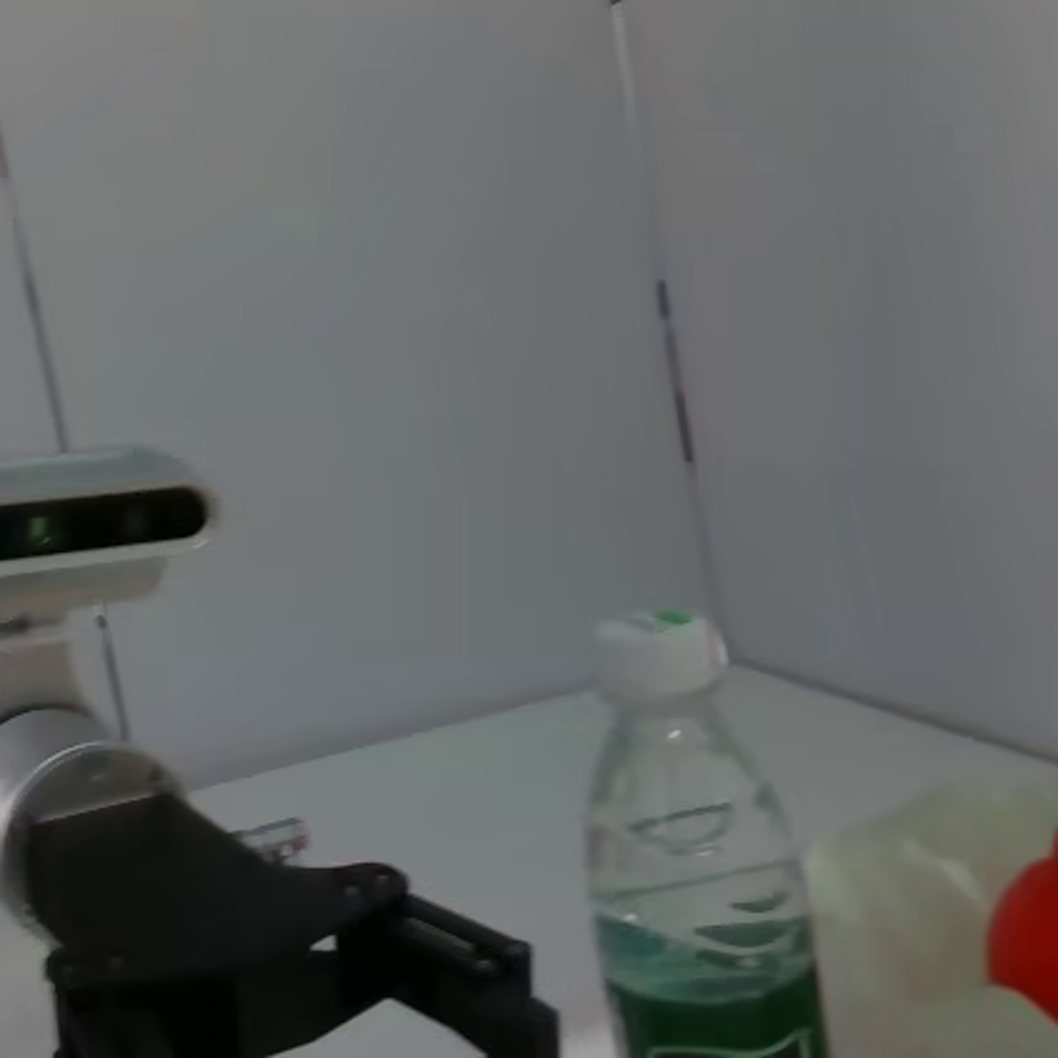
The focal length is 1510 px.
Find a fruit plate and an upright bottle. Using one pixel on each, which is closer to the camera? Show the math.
Fruit plate: at (909, 884), depth: about 53.9 cm
Upright bottle: at (696, 884), depth: about 40.7 cm
Comparison: 40.7 < 53.9
Answer: upright bottle
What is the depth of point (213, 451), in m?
0.925
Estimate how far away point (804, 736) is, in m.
0.857
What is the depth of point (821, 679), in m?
0.961
